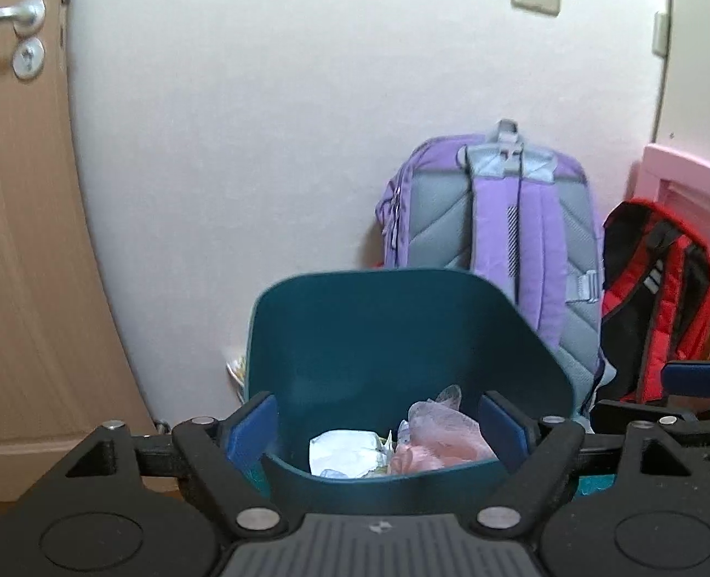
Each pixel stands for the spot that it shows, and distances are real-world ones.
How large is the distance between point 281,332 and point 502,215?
318 millimetres

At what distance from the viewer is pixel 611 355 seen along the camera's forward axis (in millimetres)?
544

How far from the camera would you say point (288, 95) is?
53.4cm

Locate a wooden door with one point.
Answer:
(6, 209)

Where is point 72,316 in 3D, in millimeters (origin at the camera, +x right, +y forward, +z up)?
(-463, 556, -42)

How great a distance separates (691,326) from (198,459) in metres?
0.638

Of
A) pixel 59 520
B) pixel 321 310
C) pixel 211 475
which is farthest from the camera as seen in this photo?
pixel 321 310

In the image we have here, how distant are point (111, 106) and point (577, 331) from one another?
2.536 ft

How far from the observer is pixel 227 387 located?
31.47 inches

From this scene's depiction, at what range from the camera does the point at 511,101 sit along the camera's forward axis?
1.813 ft

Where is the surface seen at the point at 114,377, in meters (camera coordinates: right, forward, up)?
(-0.439, 0.642, -0.157)

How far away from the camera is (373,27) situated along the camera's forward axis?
49.1 cm

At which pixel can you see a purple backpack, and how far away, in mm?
(499, 231), 500 mm

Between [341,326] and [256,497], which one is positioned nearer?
[256,497]

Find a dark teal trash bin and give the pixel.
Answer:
(384, 341)

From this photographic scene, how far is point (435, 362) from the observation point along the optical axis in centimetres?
43.2

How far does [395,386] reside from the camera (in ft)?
1.464

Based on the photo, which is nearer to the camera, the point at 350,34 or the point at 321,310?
the point at 321,310

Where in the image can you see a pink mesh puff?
(444, 442)

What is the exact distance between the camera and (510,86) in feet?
1.775

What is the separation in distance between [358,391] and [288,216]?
12.20 inches
